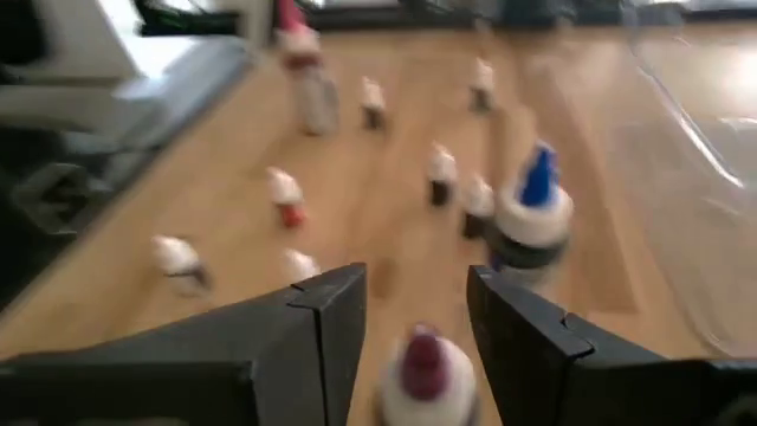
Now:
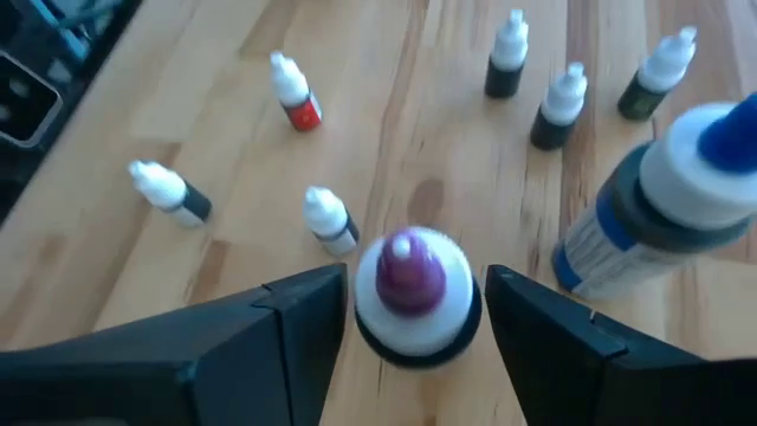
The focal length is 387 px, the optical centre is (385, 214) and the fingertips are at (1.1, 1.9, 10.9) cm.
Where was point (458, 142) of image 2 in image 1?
[407, 235]
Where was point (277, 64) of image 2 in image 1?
[271, 173]
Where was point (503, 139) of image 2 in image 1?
[441, 234]
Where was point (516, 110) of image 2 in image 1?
[450, 214]
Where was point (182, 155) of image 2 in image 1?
[194, 240]
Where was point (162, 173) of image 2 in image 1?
[181, 243]
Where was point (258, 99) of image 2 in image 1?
[257, 205]
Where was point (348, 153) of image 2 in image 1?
[323, 242]
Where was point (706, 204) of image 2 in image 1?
[534, 229]
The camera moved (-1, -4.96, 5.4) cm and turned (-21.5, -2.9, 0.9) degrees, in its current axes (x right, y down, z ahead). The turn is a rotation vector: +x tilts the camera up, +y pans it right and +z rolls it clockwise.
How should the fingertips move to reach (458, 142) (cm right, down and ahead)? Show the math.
In image 1: (407, 235)
Lens distortion: small
With the camera's turn undone = (407, 235) rotated by (21.5, 2.9, -0.9) degrees = (428, 84)
Parallax in y = 84 - 142 = -58 px
Pixels from centre = 84 - 214 = -130 px
Depth = (focal length * move down - pixels from centre * move ahead) / parallax = (387 * (-4.96) - (-130) * 5.4) / (-58) = (-1919.52 - (-702)) / (-58) = -1217.52 / (-58) = 21.0 cm
Right of the camera = (x - centre x) * depth / focal length = (458 - 385) * 21.0 / 387 = 4.0 cm
Down from the camera = (y - centre y) * depth / focal length = (142 - 214) * 21.0 / 387 = -3.9 cm
From the fingertips = (right, down, depth) - fingertips = (4.0, -3.9, 21.0) - (1.1, 1.9, 10.9) = (2.9, -5.8, 10.1) cm
Between the fingers? no
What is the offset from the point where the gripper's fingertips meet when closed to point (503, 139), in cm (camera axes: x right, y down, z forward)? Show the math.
In image 1: (441, 234)
Lens distortion: small
With the camera's turn undone = (441, 234) rotated by (21.5, 2.9, -0.9) degrees = (464, 83)
Parallax in y = 83 - 139 = -56 px
Pixels from centre = 83 - 214 = -131 px
Depth = (focal length * move down - pixels from centre * move ahead) / parallax = (387 * (-4.96) - (-131) * 5.4) / (-56) = (-1919.52 - (-707.4)) / (-56) = -1212.12 / (-56) = 21.6 cm
Right of the camera = (x - centre x) * depth / focal length = (503 - 385) * 21.6 / 387 = 6.6 cm
Down from the camera = (y - centre y) * depth / focal length = (139 - 214) * 21.6 / 387 = -4.2 cm
From the fingertips = (right, down, depth) - fingertips = (6.6, -4.2, 21.6) - (1.1, 1.9, 10.9) = (5.5, -6.1, 10.7) cm
Between the fingers? no
